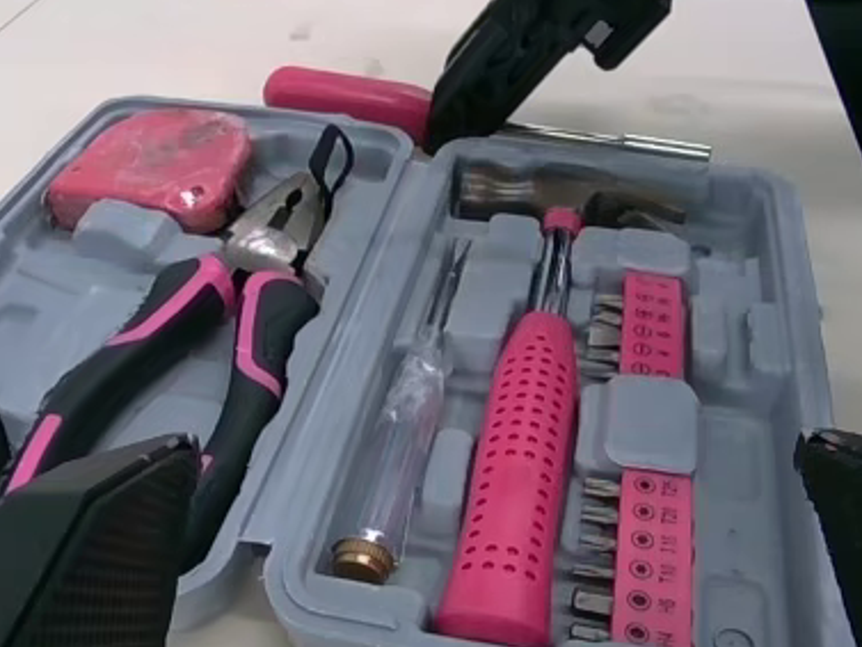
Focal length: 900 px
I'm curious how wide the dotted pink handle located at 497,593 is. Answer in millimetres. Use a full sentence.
The dotted pink handle located at 497,593 is roughly 21 millimetres across.
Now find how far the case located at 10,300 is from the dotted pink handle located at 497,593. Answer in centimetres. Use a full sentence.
The dotted pink handle located at 497,593 and the case located at 10,300 sit about 17.3 centimetres from each other.
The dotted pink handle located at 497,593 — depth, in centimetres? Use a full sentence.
The camera is separated from the dotted pink handle located at 497,593 by 18.2 centimetres.
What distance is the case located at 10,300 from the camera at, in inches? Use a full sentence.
Measured from the camera, the case located at 10,300 is 10.4 inches away.
